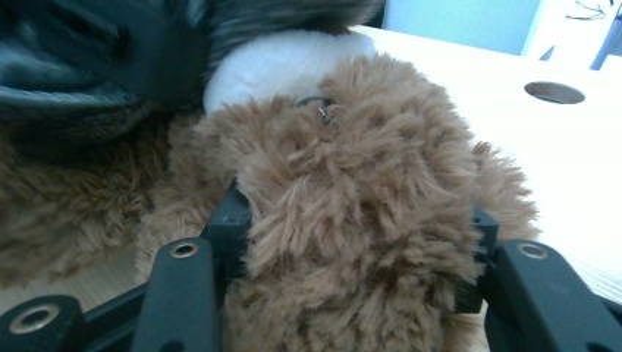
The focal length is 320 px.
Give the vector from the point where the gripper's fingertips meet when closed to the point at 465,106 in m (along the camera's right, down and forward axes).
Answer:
(0.135, -0.071, 0.182)

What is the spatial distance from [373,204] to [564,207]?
7.30 inches

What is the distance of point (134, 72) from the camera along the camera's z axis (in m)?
0.112

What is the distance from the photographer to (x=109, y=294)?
135 mm

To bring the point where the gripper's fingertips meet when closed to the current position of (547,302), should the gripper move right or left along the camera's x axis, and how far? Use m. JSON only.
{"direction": "right", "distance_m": 0.033}

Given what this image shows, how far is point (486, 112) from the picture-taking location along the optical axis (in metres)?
0.285

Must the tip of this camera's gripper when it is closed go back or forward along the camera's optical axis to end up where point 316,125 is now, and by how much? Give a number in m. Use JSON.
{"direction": "back", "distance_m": 0.032}

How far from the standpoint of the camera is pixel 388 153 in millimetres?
74

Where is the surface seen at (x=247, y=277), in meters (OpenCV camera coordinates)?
(-0.015, 0.024, 0.074)

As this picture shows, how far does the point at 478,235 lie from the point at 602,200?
18.9 centimetres

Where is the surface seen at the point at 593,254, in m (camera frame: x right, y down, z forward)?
(0.147, 0.041, 0.165)

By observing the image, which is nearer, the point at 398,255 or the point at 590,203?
the point at 398,255

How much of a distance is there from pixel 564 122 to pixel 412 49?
20.9 cm

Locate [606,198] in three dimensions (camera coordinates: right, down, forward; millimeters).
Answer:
(183, 14, 196)

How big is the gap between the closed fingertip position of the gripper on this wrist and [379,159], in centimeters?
4.1

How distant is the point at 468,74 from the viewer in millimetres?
351

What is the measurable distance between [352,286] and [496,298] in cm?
3.2

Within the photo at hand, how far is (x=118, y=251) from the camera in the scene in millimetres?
150

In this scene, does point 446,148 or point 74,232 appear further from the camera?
point 74,232

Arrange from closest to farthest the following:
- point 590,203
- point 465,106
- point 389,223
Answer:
point 389,223, point 590,203, point 465,106

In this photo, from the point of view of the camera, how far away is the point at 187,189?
0.362 ft

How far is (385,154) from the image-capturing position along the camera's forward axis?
0.074 metres

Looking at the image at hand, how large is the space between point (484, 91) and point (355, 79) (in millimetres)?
286

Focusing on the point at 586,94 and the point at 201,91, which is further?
the point at 586,94

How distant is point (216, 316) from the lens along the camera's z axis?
0.053 meters

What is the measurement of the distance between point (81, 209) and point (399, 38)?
0.445m

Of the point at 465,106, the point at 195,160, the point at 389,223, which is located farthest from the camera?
the point at 465,106
